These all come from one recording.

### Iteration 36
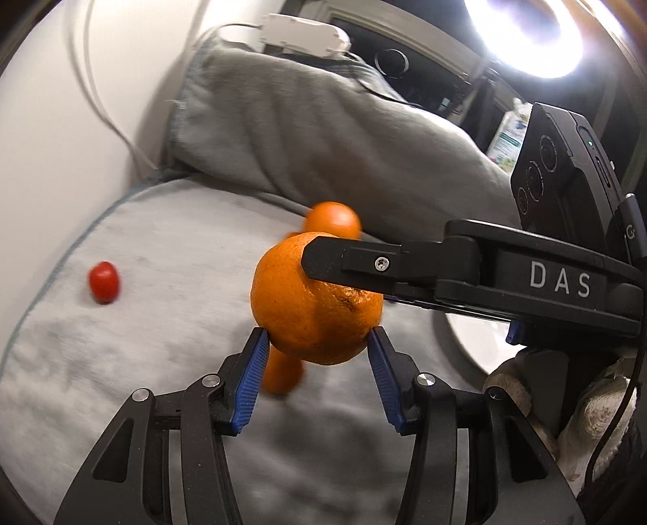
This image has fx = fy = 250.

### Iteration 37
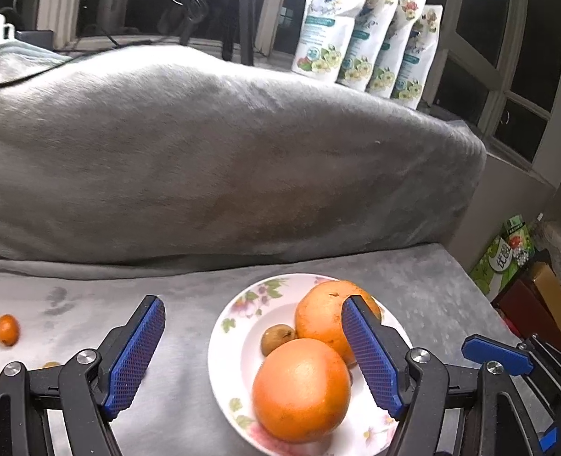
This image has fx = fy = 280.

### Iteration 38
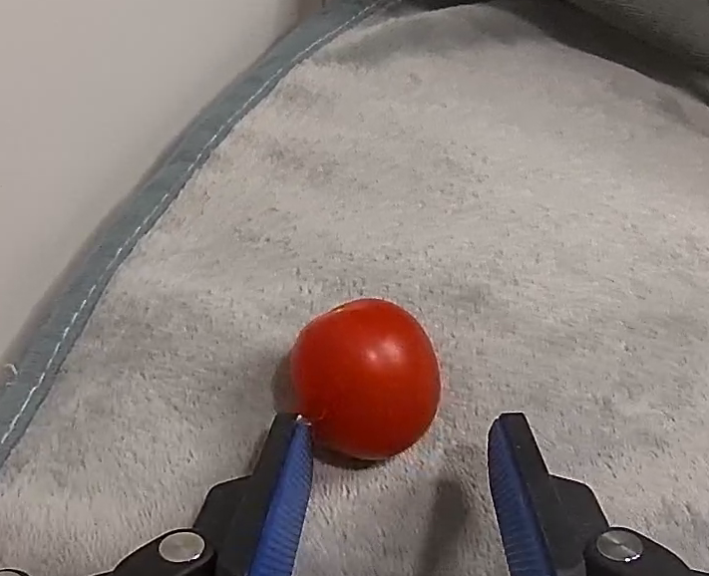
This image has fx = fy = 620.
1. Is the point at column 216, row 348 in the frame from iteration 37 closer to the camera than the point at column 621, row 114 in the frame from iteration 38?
yes
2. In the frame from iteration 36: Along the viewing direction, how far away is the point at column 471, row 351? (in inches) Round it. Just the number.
10
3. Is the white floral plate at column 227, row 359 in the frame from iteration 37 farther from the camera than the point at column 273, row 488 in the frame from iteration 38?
yes
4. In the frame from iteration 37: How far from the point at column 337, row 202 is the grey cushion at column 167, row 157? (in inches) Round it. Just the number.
7
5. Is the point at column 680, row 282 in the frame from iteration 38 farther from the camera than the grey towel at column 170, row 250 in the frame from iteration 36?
no
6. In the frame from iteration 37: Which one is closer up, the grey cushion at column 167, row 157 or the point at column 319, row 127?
grey cushion at column 167, row 157
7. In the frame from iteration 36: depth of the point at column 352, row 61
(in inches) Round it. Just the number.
9
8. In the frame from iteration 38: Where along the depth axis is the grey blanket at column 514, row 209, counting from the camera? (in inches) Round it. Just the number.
7
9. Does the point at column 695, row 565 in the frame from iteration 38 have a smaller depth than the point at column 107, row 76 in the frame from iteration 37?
yes
